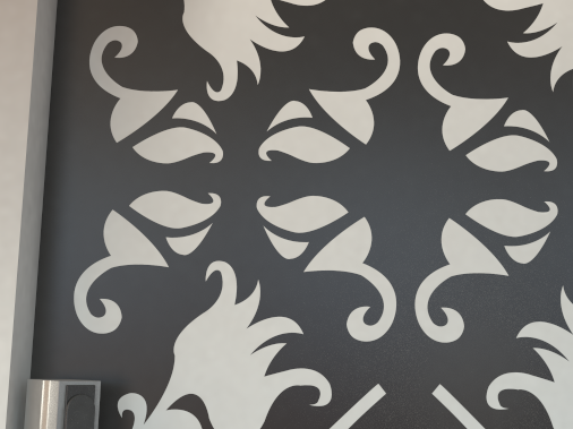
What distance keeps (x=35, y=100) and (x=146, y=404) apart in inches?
40.9

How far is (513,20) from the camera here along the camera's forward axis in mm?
3361

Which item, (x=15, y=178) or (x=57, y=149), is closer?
(x=15, y=178)

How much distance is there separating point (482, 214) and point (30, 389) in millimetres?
1532

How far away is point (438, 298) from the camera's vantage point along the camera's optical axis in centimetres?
324

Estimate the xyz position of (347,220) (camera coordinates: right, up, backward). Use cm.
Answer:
(20, -2, -330)

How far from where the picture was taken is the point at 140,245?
3.33m

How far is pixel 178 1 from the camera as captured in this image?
344 cm

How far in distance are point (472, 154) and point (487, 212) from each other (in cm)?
20

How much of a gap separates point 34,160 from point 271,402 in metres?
1.09

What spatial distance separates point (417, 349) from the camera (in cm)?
322

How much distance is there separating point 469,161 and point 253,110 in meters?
0.74

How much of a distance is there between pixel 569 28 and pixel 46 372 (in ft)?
6.78

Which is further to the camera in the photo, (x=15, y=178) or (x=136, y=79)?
(x=136, y=79)

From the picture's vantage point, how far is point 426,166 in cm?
331

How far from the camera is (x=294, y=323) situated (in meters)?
3.26

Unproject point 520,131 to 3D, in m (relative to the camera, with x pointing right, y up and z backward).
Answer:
(0.78, 0.28, -3.30)

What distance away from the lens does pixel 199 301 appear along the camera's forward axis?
329cm

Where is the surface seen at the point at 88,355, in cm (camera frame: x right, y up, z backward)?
(-63, -46, -329)

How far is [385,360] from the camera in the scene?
323 centimetres
